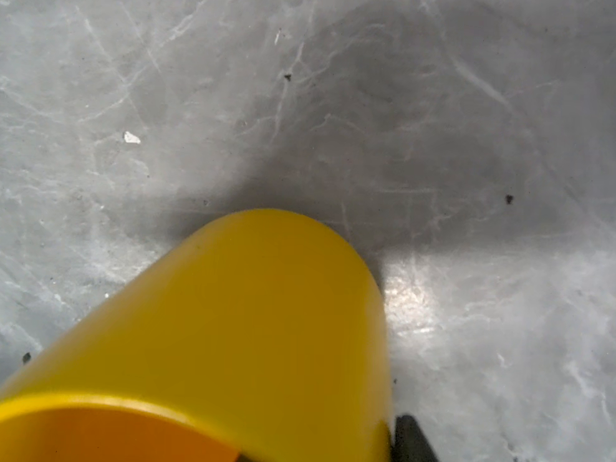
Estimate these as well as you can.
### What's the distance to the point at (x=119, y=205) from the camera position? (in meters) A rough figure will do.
The depth is 0.16 m.

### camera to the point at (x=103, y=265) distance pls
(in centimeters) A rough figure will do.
Around 17 cm.

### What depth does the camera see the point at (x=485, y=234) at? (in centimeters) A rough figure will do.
Around 14 cm.

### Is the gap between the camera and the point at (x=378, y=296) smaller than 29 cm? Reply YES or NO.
YES

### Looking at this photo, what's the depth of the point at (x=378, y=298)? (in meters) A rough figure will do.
About 0.15 m from the camera.

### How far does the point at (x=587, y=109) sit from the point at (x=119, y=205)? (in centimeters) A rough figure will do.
Approximately 17 cm.

